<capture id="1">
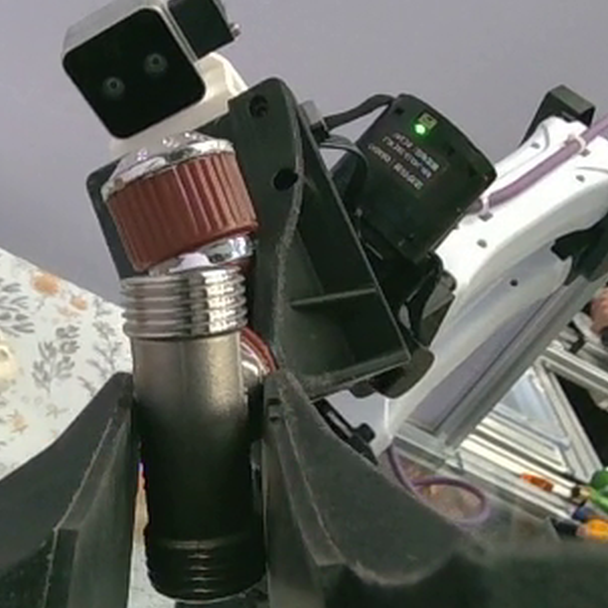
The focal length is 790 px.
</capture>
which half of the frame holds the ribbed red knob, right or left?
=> left
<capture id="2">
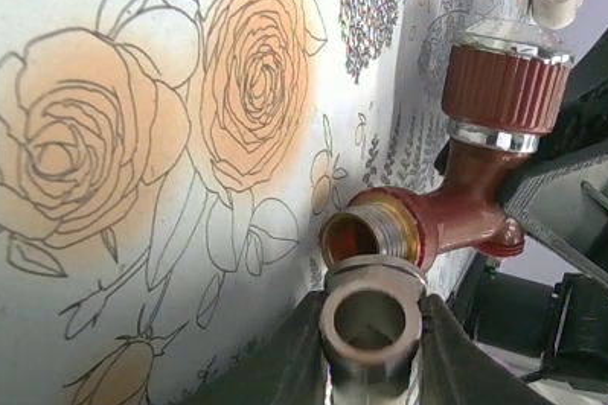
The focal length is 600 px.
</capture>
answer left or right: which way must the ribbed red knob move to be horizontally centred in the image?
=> left
